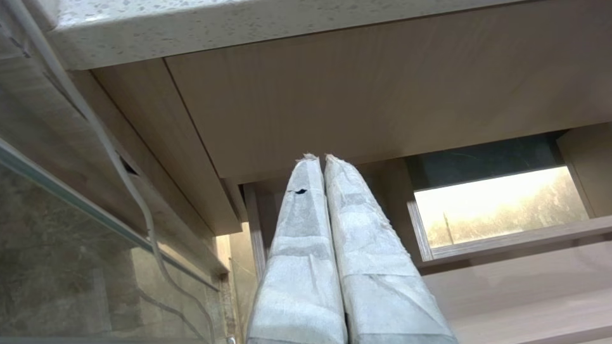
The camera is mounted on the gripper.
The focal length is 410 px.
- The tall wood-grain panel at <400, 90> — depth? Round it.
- 44 cm
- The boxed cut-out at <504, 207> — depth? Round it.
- 85 cm
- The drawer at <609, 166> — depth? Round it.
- 76 cm
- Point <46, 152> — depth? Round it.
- 29 cm
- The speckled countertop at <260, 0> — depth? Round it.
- 26 cm
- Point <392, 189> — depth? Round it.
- 75 cm
